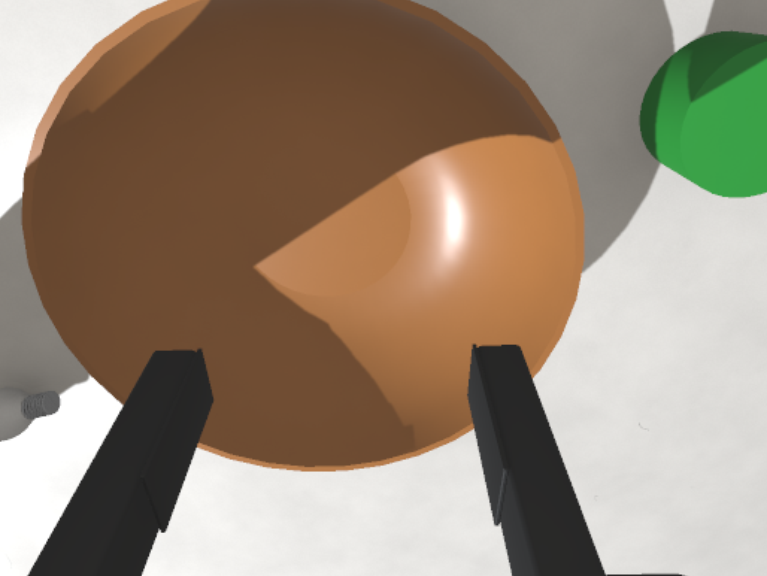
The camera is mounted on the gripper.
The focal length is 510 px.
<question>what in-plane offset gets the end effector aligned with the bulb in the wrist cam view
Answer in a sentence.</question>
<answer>Jog 6.7 inches to the left and 4.2 inches down.</answer>
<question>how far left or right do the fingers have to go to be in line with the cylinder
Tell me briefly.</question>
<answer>About 5.4 inches to the right, I think.</answer>
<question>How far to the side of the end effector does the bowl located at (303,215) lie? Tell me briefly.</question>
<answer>Something like 0.9 inches to the left.</answer>
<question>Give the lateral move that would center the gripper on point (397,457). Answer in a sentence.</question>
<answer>My estimate is 0.7 inches to the right.</answer>
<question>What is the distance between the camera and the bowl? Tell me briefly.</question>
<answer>Roughly 8.7 inches from the viewpoint.</answer>
